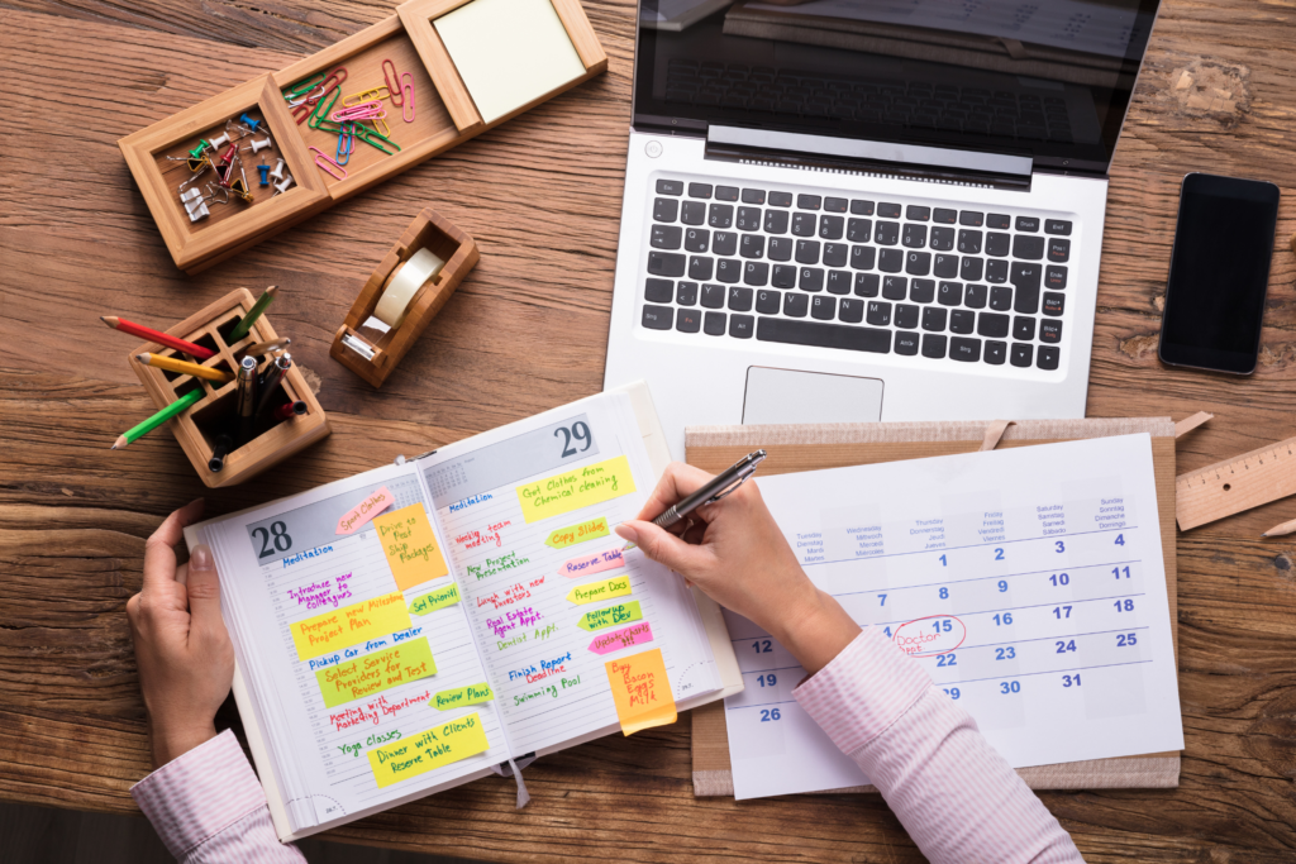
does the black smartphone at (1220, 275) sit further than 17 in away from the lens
yes
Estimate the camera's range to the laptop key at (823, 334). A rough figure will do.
around 66 cm
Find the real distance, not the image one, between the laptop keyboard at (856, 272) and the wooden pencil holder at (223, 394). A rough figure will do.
around 42 cm
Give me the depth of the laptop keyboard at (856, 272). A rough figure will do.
around 67 cm
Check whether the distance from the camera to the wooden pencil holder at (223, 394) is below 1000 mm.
yes
